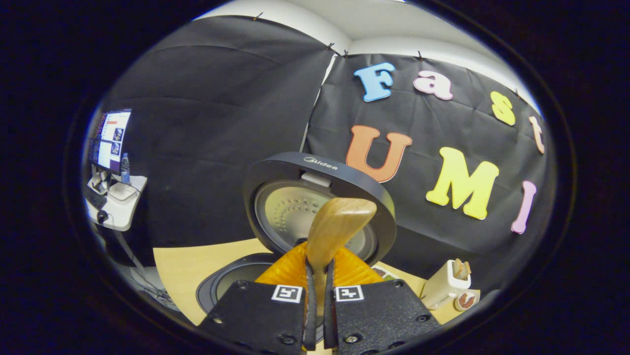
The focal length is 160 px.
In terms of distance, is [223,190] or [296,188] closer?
[296,188]

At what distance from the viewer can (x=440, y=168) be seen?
584 millimetres

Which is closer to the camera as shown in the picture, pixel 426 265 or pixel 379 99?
pixel 426 265

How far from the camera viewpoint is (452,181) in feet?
1.783

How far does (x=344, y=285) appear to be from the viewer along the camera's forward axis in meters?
0.072

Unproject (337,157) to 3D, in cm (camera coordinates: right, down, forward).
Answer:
(11.4, -14.7, 87.6)

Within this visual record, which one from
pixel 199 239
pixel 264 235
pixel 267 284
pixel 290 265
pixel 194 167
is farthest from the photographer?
pixel 199 239

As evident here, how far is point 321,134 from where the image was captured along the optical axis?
3.103ft

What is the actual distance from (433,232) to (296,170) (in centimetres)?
74.9

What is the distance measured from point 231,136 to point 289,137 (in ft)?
1.197

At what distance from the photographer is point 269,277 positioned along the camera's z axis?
0.077 meters

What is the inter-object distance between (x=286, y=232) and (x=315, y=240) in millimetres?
156

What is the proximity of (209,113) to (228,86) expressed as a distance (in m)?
0.221

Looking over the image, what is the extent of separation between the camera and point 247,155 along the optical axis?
852 mm

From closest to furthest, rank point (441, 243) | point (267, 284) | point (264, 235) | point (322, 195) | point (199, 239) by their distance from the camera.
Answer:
point (267, 284), point (322, 195), point (264, 235), point (441, 243), point (199, 239)

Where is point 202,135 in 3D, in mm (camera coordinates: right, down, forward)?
(-691, -308, 730)

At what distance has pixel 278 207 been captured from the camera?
0.679ft

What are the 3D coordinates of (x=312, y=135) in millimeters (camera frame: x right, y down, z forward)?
(-28, -326, 981)

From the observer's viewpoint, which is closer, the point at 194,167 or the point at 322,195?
the point at 322,195

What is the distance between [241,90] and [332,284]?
106.9cm

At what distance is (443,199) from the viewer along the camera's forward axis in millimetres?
558

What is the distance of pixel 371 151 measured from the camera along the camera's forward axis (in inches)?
30.61

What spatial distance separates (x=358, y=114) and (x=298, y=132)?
1.268 feet
